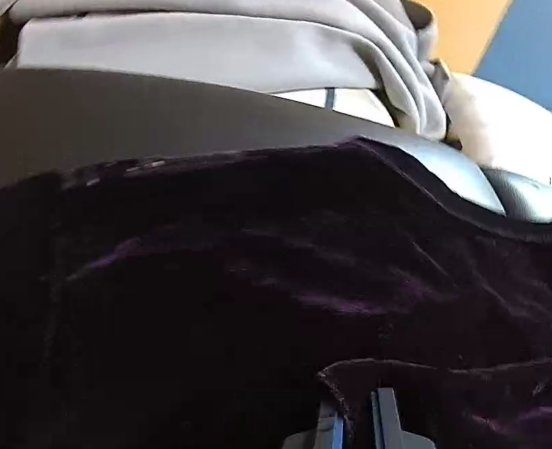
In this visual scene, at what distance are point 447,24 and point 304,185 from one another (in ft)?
2.211

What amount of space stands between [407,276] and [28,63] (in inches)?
16.79

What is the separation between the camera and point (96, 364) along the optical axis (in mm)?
125

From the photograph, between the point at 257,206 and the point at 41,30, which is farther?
the point at 41,30

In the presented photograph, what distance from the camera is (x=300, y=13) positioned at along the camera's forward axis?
0.463m

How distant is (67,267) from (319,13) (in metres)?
0.447

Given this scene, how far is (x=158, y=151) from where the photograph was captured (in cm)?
20.6

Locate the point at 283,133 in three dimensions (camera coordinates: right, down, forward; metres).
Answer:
(0.003, -0.053, 0.241)

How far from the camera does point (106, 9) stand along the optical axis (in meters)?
0.417

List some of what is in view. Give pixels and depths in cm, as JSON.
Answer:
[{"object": "grey sweatshirt", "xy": [219, 9], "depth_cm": 44.1}, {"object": "dark purple velvet garment", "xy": [233, 303], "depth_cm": 14.5}]

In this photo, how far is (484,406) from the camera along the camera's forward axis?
0.435ft

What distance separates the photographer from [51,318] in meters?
0.131

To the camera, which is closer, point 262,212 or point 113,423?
point 113,423

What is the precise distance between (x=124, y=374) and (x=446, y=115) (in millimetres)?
655

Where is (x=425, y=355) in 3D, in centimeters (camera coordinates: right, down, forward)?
(5.6, 4.9, 14.5)

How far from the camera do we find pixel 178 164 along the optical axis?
171 millimetres

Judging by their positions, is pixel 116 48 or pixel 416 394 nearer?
pixel 416 394

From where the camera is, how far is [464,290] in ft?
0.563
